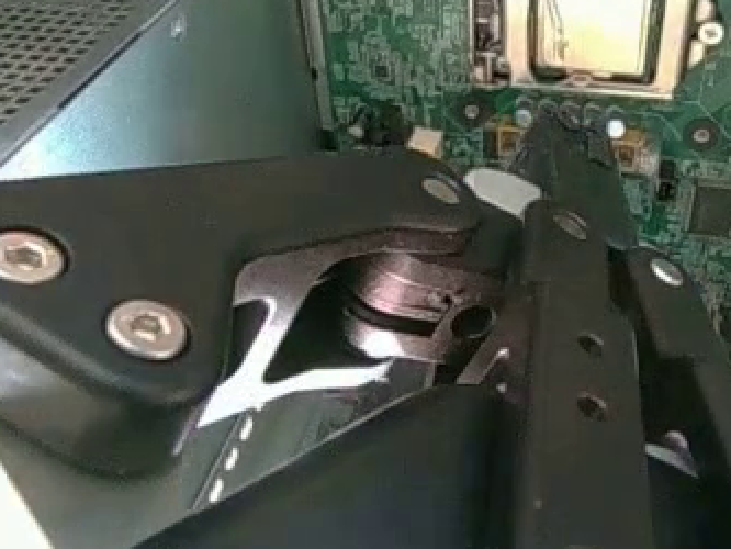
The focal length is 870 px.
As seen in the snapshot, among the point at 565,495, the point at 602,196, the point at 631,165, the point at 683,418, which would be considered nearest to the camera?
the point at 565,495

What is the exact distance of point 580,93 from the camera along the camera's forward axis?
266mm

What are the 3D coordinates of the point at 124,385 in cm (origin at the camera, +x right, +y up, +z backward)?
(-1.9, -0.9, -7.3)

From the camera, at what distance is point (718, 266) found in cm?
29.5

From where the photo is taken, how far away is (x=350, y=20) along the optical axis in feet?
0.909

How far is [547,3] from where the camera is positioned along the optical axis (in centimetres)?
24.5

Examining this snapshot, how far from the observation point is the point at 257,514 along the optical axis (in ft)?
0.232

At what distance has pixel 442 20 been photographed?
26.7 centimetres

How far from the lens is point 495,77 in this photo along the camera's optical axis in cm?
27.0

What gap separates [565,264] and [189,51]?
14.6 centimetres

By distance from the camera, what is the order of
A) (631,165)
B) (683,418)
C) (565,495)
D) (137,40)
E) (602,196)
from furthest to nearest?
(631,165), (137,40), (602,196), (683,418), (565,495)

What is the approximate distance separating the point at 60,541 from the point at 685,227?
10.09 inches

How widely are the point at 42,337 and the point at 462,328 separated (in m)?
0.058

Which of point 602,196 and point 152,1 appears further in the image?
point 152,1

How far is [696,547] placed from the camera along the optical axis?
8.0cm

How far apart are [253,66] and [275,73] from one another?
1.7 cm

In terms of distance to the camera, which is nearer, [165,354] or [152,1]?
[165,354]

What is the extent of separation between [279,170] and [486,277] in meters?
0.030

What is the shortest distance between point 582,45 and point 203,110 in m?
0.110

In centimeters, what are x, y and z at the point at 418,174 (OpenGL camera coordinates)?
(0.7, 1.4, -11.8)

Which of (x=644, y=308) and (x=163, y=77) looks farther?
(x=163, y=77)

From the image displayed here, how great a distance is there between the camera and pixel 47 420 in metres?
0.076

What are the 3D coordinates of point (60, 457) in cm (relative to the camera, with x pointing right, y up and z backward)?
(-2.5, -1.5, -7.8)
